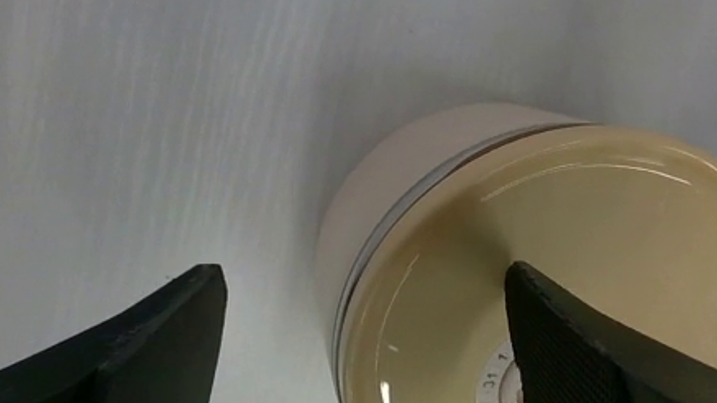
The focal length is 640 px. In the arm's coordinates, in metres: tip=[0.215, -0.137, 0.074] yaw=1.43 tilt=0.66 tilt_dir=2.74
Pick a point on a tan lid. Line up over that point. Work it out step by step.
Tan lid: at (643, 225)
Spot straight below the gripper: (358, 280)
Gap right in the picture ~ 0.067 m
Gap up in the picture ~ 0.012 m
Picture right, in the arm's axes = (cos(yaw), sin(yaw)) = (cos(1.43), sin(1.43)) = (0.140, 0.990)
Picture up, in the arm's axes = (-sin(yaw), cos(yaw)) = (-0.990, 0.140)
Move = gap right * picture right + gap up * picture up = 0.067 * (0.140, 0.990) + 0.012 * (-0.990, 0.140) = (-0.002, 0.068) m
Target = tip + move = (0.215, -0.137) + (-0.002, 0.068) = (0.213, -0.069) m
Distance to move = sqrt((-0.002)**2 + 0.068**2) = 0.068 m
Already lined up (within 0.02 m)? 0.068 >= 0.02, so no
